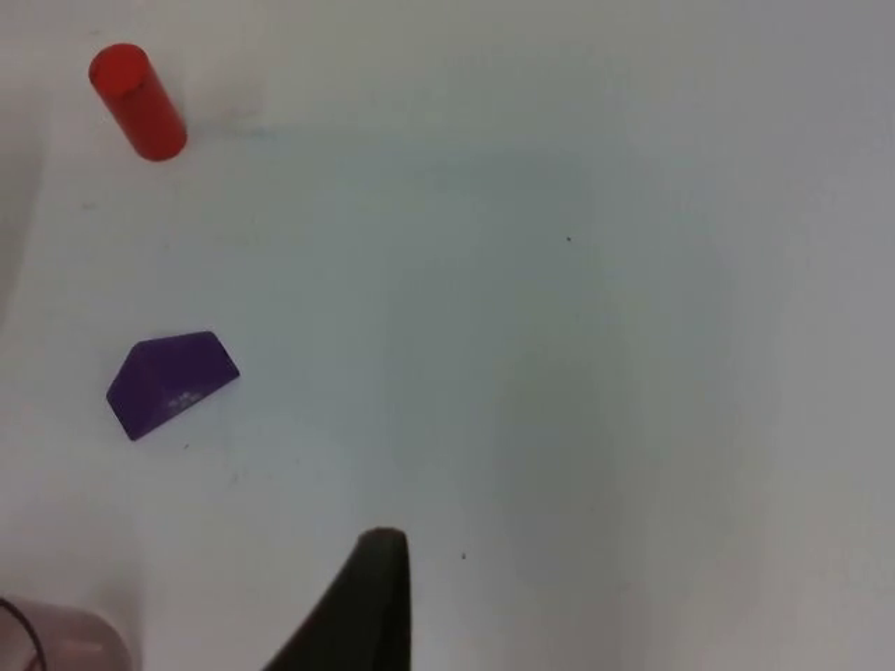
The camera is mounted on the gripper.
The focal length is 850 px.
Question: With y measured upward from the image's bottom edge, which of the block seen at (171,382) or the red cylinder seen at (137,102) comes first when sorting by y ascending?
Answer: the block

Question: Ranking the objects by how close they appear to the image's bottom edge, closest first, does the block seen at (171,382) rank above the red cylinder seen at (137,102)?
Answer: yes

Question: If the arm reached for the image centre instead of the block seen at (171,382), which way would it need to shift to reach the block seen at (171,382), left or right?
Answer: left

